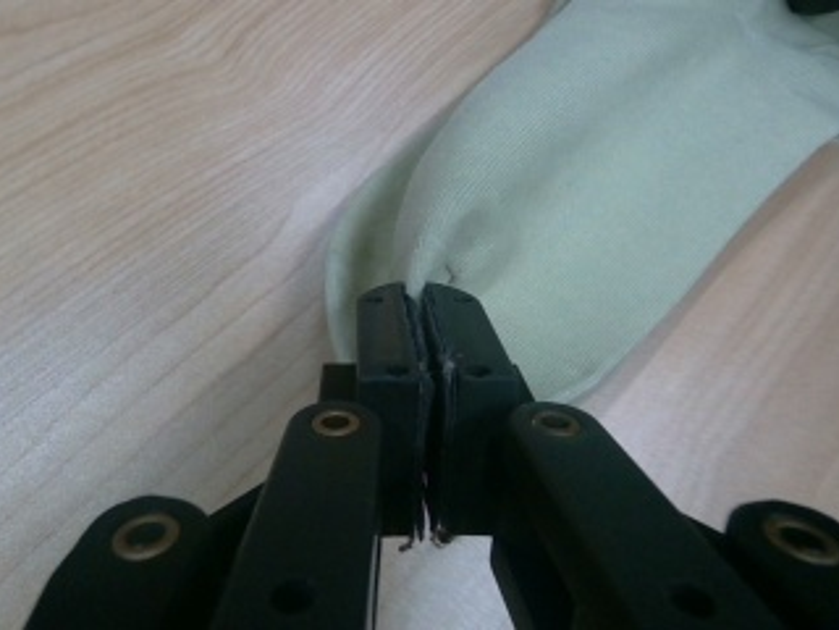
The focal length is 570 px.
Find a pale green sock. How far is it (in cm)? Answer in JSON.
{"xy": [565, 203], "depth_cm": 14.3}
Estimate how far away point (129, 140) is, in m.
0.150
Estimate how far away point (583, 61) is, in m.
0.147
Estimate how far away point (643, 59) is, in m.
0.157
